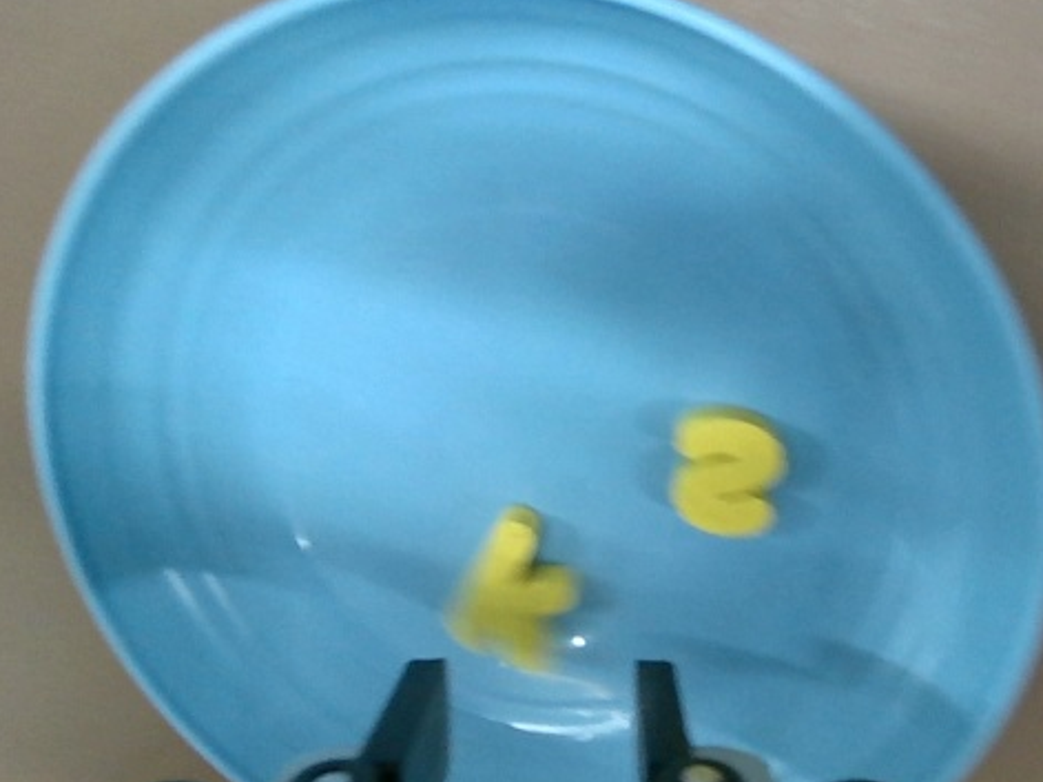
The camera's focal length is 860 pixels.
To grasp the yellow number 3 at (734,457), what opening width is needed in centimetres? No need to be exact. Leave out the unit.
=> 2
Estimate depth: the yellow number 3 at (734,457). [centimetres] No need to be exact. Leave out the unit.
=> 16
